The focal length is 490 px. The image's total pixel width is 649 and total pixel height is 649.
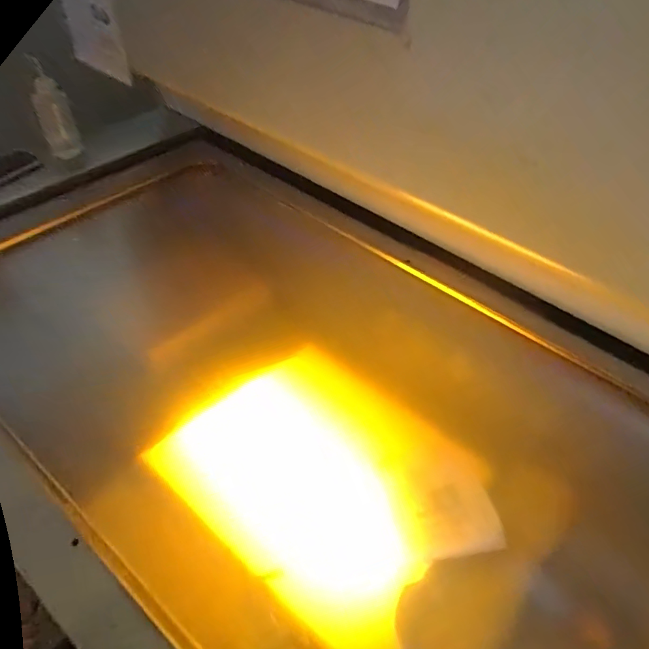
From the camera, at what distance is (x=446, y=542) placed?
881 mm

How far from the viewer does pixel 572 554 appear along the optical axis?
0.939 m

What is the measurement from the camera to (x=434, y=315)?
3.526 ft

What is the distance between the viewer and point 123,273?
1.331m

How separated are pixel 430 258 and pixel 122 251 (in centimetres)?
78.3

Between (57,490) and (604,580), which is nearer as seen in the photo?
(57,490)

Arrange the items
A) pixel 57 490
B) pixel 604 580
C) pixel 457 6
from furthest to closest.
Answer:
pixel 604 580 → pixel 57 490 → pixel 457 6

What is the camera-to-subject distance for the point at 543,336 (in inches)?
39.04

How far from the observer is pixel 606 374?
935mm

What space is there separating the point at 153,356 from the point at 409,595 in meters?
0.903

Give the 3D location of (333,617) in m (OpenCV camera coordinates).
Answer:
(0.016, 0.491, 0.824)

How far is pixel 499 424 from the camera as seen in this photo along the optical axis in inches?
41.89

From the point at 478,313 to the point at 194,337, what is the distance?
0.755m

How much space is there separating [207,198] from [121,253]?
0.294 meters

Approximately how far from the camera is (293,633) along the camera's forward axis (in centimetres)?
80.3

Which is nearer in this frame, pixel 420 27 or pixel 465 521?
pixel 420 27

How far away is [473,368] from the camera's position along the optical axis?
3.546 ft

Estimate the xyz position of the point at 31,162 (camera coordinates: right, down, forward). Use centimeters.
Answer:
(-66.7, -36.8, 111.8)

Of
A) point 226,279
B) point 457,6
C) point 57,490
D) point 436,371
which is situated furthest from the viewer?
point 226,279

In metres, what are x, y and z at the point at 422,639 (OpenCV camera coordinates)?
(0.157, 0.506, 0.789)

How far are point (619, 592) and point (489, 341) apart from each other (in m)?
0.503

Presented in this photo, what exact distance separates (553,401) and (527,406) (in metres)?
0.054

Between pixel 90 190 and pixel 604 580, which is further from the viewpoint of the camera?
pixel 90 190
